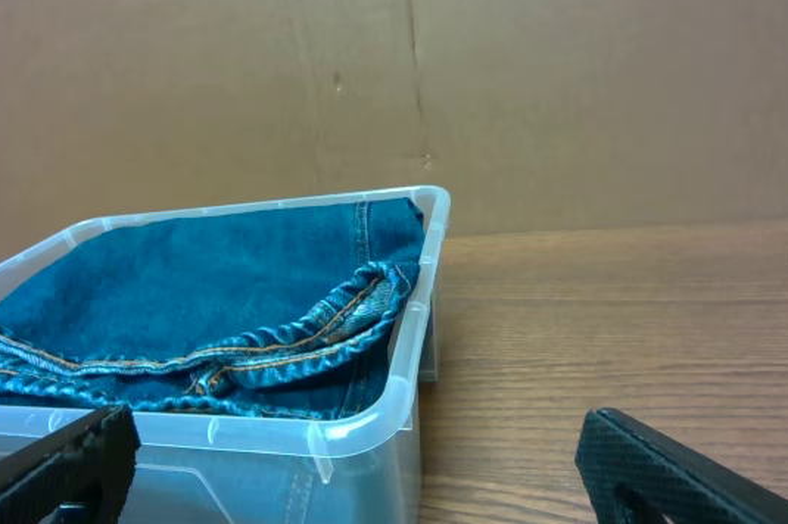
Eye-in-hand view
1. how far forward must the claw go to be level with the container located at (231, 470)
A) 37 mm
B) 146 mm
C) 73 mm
C
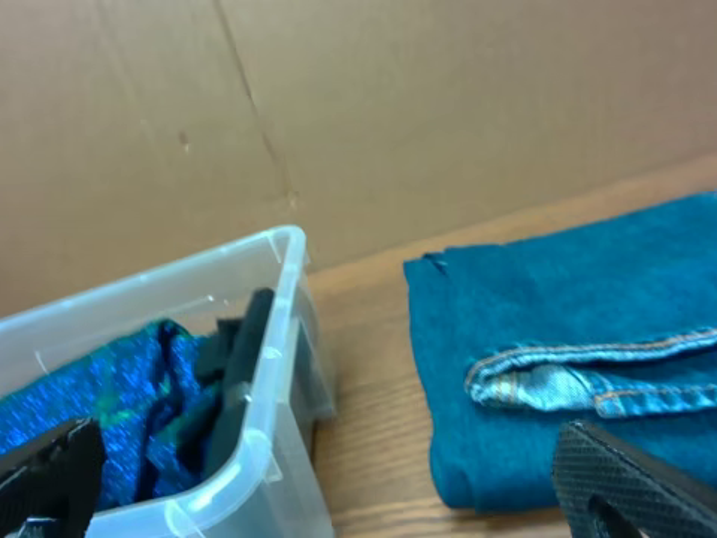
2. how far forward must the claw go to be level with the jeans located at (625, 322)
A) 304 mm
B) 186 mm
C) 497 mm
B
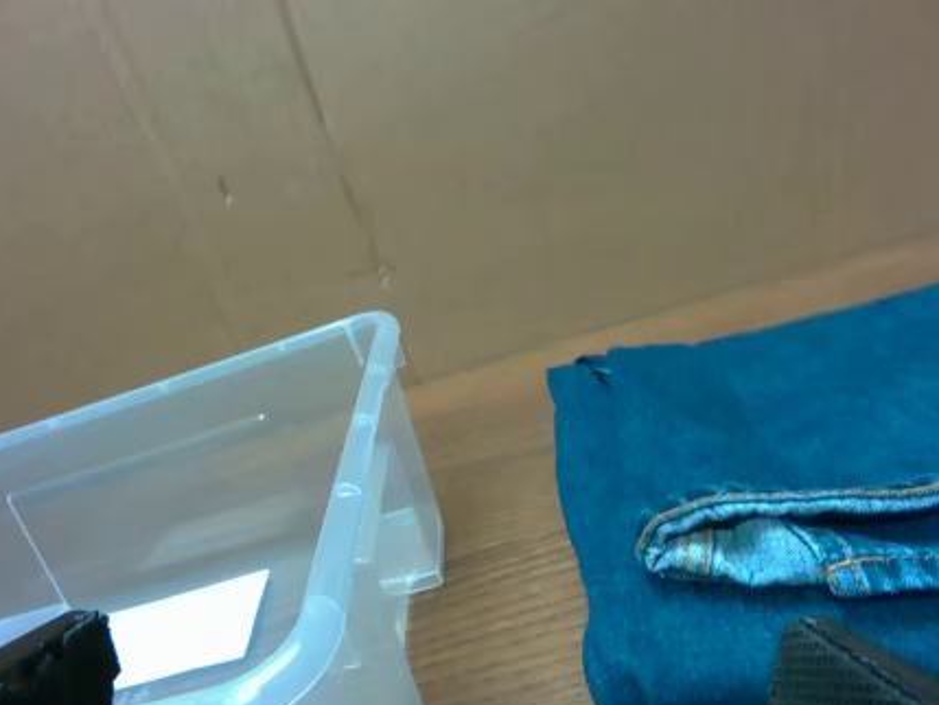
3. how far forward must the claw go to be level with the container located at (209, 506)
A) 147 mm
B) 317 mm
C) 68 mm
B
